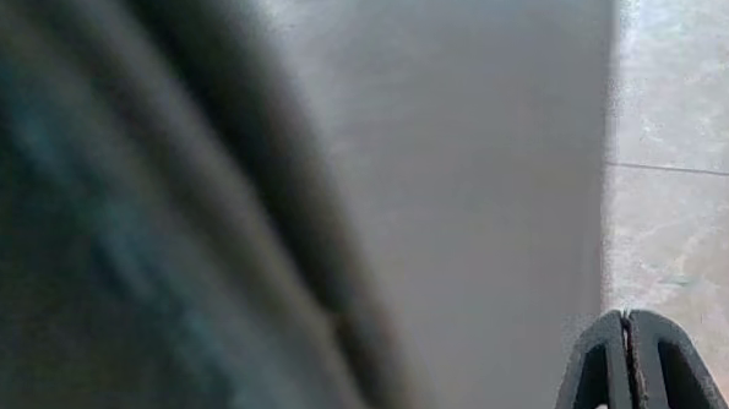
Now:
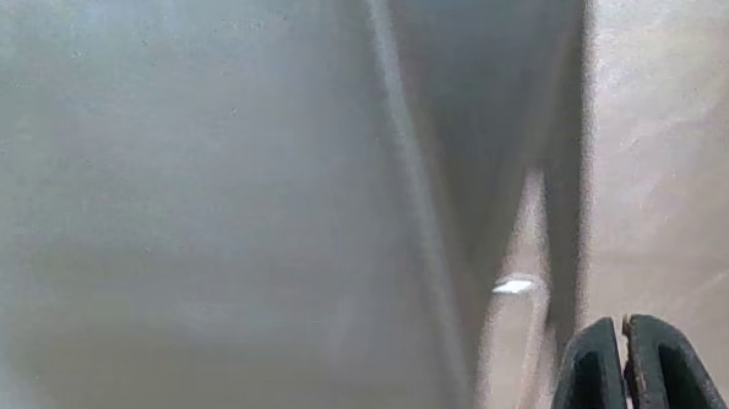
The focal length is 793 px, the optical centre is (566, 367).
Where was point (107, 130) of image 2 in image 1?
out of view
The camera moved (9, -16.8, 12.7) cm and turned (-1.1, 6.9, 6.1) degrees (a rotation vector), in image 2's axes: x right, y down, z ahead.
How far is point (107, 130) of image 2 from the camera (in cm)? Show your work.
Same point in image 1: out of view, so can't triangulate
Estimated depth ~ 16.1 cm
